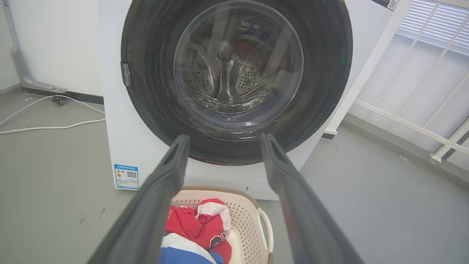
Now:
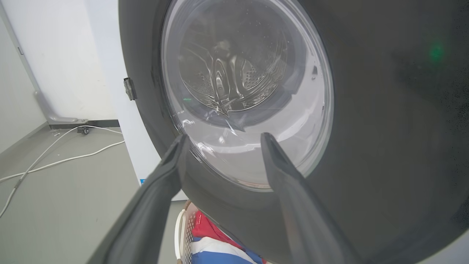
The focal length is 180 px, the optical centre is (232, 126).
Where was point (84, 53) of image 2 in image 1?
[76, 20]
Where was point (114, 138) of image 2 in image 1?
[92, 115]
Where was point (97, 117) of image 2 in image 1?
[77, 90]
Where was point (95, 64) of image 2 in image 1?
[87, 34]
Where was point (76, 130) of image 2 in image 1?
[51, 99]
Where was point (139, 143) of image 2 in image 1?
[121, 128]
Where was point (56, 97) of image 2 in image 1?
[36, 59]
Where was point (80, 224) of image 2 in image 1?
[40, 200]
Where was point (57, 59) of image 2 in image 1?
[46, 19]
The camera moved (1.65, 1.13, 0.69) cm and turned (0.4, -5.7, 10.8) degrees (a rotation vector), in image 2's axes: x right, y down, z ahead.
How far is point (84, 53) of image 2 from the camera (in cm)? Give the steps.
In image 1: (76, 20)
Lens distortion: too large to triangulate
Estimated depth: about 85.8 cm
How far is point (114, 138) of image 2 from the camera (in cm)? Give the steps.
In image 1: (92, 115)
Lens distortion: small
With the camera's turn undone = (92, 115) rotated by (-0.4, 5.7, -10.8) degrees = (119, 140)
Disparity in x = 119 - 114 = 5 px, too small to triangulate
Estimated depth: about 99.7 cm
